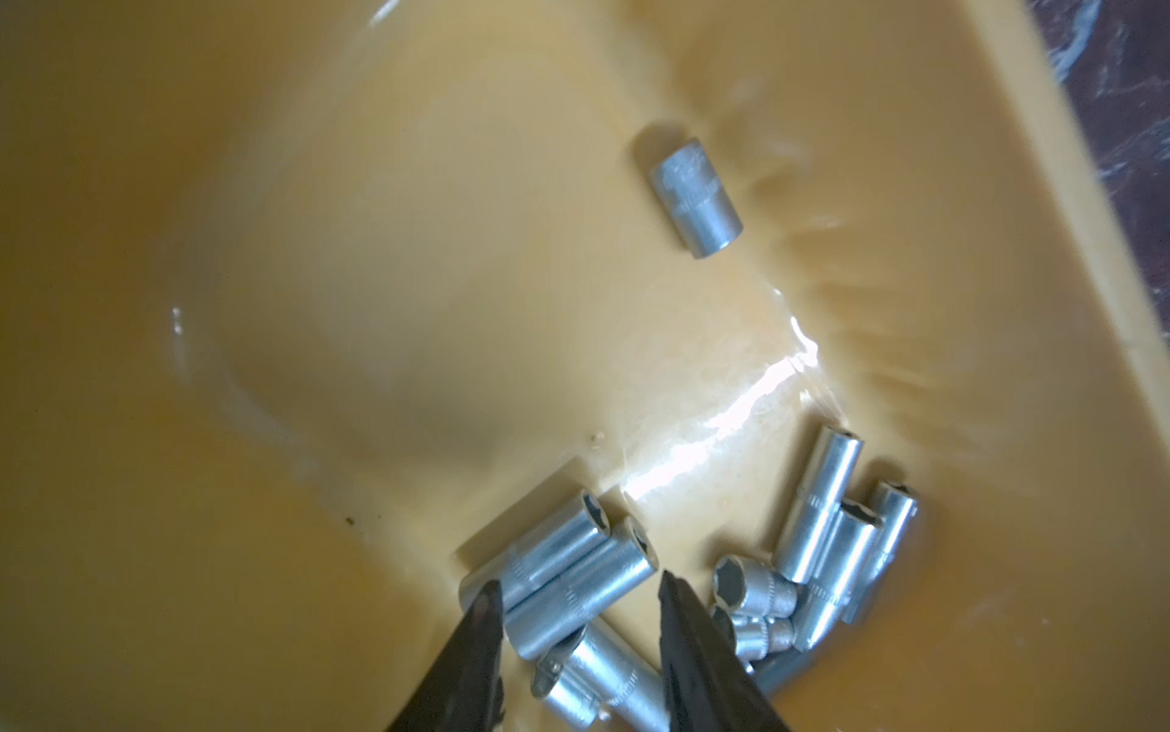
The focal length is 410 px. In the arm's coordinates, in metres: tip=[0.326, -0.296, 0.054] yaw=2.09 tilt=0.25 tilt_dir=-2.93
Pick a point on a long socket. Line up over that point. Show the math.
Long socket: pixel (569, 598)
Spot straight below the gripper: (578, 539)
Gap right in the image ≈ -0.003 m
Gap up in the image ≈ -0.018 m
Image right, in the arm's axes = (cos(yaw), sin(yaw)) = (cos(2.09), sin(2.09)) = (-0.496, 0.868)
Image up, in the arm's axes = (-sin(yaw), cos(yaw)) = (-0.868, -0.496)
Move = gap right × image right + gap up × image up = -0.003 × (-0.496, 0.868) + (-0.018) × (-0.868, -0.496) = (0.017, 0.006) m
New position = tip + move = (0.326, -0.296) + (0.017, 0.006) = (0.343, -0.290) m
Distance to move = √(0.017² + 0.006²) = 0.018 m
Lined up before the move (within 0.02 m)? 0.018 < 0.02, so yes
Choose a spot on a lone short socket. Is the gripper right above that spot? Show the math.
Lone short socket: pixel (696, 201)
Spot straight below the gripper: (578, 539)
Gap right in the image ≈ 0.028 m
Gap up in the image ≈ 0.084 m
Image right, in the arm's axes = (cos(yaw), sin(yaw)) = (cos(2.09), sin(2.09)) = (-0.496, 0.868)
Image up, in the arm's axes = (-sin(yaw), cos(yaw)) = (-0.868, -0.496)
Move = gap right × image right + gap up × image up = 0.028 × (-0.496, 0.868) + 0.084 × (-0.868, -0.496) = (-0.087, -0.017) m
New position = tip + move = (0.326, -0.296) + (-0.087, -0.017) = (0.239, -0.313) m
Distance to move = √((-0.087)² + (-0.017)²) = 0.089 m
Lined up (within 0.02 m)? 0.089 ≥ 0.02, so no
